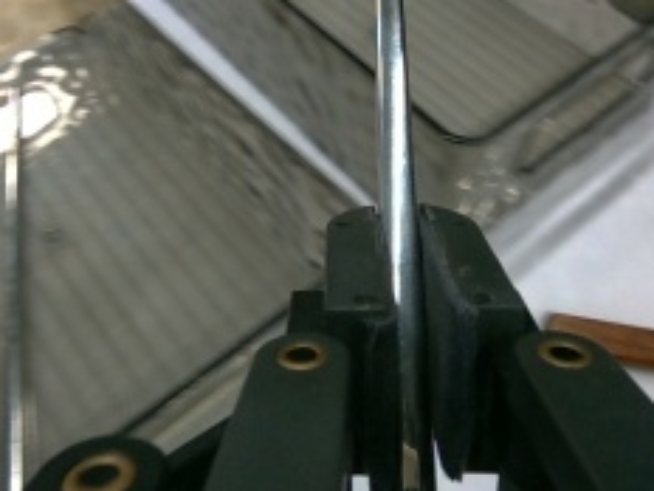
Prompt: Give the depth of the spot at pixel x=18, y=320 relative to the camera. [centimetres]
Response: Maybe 25.3 cm.

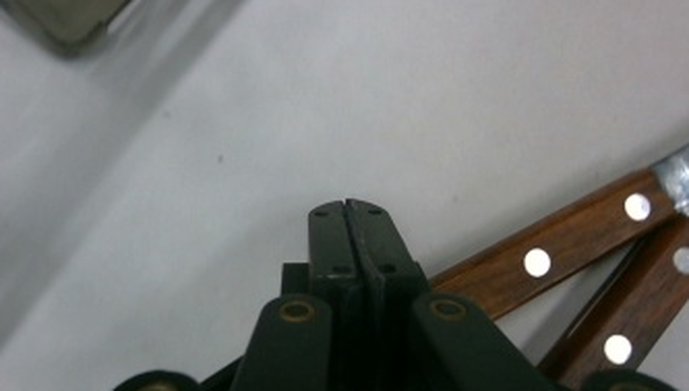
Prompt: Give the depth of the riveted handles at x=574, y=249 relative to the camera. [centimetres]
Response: Maybe 10.8 cm.

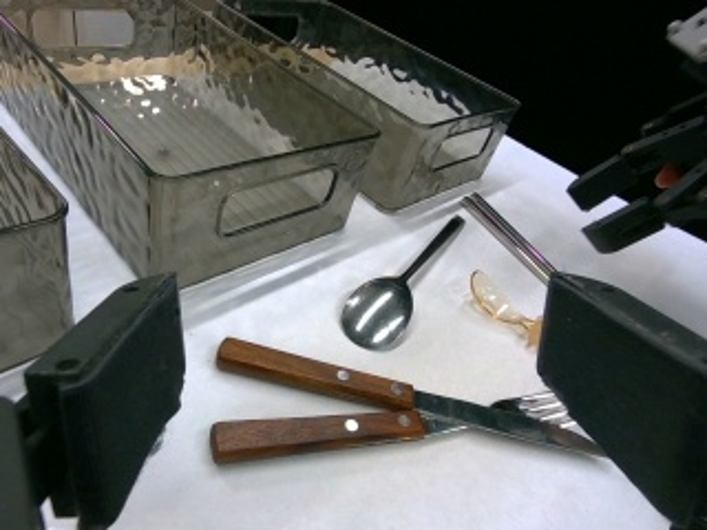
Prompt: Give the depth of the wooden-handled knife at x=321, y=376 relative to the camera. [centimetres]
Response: Maybe 23.2 cm.

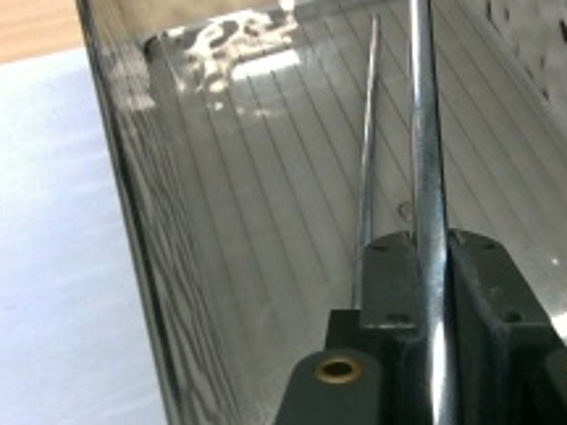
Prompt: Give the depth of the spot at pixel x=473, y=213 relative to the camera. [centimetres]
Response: Maybe 19.9 cm.

